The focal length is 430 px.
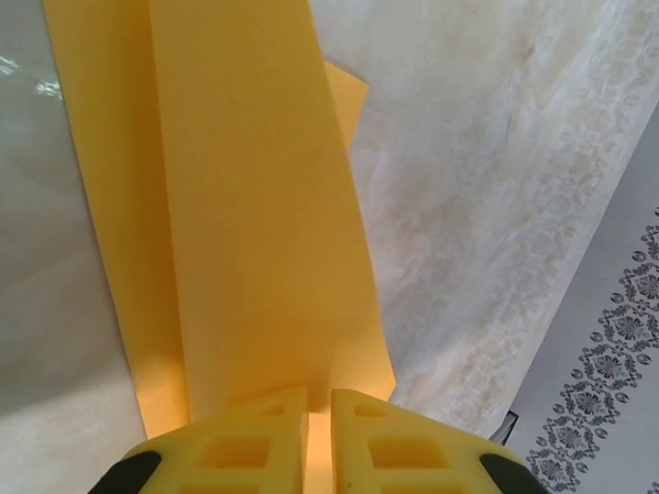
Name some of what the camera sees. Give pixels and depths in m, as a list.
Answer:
- long folded strip (237, 202): 0.085 m

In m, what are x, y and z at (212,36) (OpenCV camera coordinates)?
(-0.020, -0.036, 0.073)

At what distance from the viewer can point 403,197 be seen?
0.498 feet

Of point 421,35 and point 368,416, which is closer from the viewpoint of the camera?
point 368,416

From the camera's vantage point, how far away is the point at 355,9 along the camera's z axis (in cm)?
10.1

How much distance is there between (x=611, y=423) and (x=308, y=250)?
0.672 m

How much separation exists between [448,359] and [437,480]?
0.225 meters

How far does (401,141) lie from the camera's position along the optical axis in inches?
5.39

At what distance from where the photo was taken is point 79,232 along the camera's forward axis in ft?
0.245

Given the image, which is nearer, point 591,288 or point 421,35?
point 421,35

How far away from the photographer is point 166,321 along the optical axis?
0.294 feet

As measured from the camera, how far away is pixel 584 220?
0.421 metres

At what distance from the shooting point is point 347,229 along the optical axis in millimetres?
104

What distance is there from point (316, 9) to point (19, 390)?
0.316ft

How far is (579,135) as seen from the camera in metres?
0.287

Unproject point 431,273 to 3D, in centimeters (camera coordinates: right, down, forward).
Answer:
(4.6, 1.2, 19.7)

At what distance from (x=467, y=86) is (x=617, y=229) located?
0.529 meters
